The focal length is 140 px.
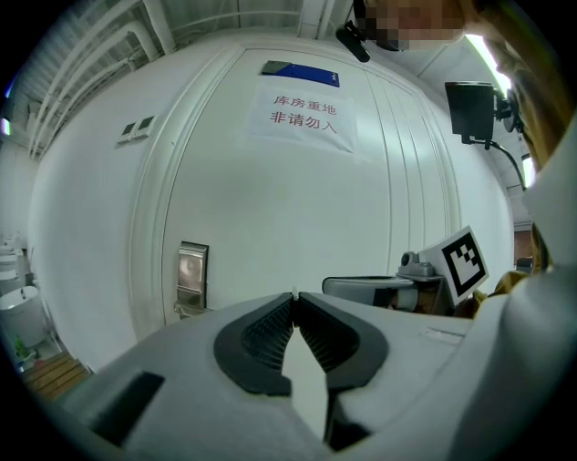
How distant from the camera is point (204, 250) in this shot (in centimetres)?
26.1

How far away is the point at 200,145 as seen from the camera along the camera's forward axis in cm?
28.3

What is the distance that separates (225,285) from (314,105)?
552 mm

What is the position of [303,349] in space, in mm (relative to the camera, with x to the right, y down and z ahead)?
(34, 268, 253)

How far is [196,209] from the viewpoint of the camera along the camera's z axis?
0.887 ft

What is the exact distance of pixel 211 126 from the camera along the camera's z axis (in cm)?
29.1

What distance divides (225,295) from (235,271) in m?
0.06

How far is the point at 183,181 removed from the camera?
0.887 ft

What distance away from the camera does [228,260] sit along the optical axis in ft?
0.89

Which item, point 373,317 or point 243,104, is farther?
point 243,104

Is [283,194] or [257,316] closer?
[257,316]

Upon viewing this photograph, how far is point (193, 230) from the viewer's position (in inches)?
10.45

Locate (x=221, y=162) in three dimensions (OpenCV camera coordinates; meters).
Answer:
(-0.159, -0.160, 0.286)

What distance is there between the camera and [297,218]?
0.29 metres

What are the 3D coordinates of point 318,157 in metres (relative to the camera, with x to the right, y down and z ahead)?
(0.075, -0.185, 0.316)

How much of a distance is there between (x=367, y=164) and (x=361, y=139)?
0.09 metres

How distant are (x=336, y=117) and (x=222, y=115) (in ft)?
1.10

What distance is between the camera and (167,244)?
25.2cm

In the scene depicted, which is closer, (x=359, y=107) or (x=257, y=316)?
(x=257, y=316)

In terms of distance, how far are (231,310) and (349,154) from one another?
0.41 meters

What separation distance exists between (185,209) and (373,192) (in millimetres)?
460
